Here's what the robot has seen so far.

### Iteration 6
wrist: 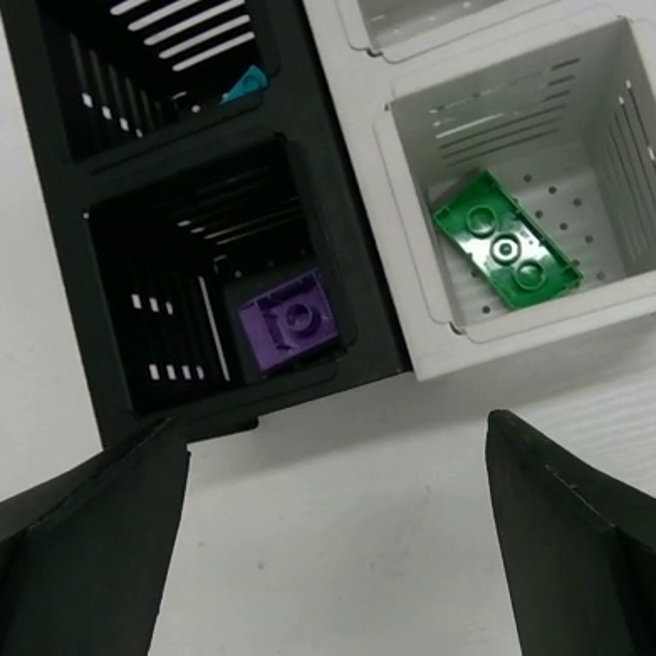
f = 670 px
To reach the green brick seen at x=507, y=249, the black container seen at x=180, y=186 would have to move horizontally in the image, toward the right.
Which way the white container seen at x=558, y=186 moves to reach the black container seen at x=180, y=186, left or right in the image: left.
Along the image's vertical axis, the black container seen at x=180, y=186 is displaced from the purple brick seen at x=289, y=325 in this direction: up.
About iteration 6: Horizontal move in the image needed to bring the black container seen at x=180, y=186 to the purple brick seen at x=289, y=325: right.

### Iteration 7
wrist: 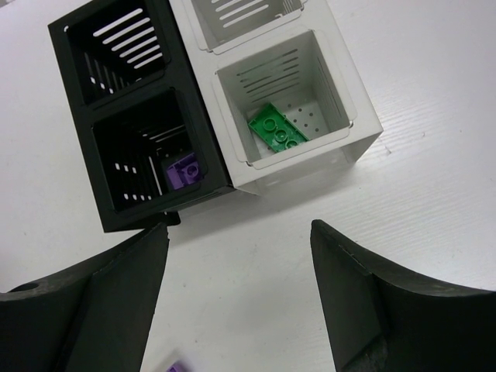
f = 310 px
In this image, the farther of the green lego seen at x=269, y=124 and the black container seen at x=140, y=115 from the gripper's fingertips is the green lego.
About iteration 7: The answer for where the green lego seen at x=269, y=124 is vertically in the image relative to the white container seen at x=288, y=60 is down.
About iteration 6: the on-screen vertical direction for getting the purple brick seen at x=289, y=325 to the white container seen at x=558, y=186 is up
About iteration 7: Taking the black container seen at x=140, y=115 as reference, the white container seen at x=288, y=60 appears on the right side in the photo.
